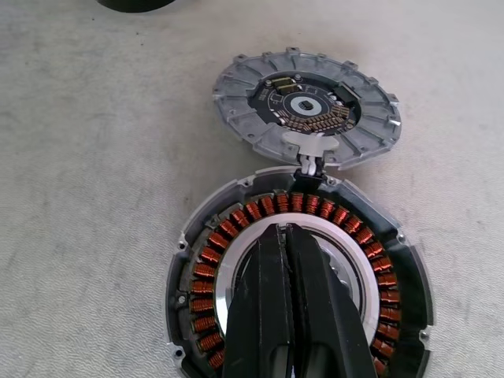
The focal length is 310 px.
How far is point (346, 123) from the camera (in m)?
0.15
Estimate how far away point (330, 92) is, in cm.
16.3
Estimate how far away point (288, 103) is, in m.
0.15
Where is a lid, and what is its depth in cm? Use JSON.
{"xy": [303, 108], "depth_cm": 15.1}
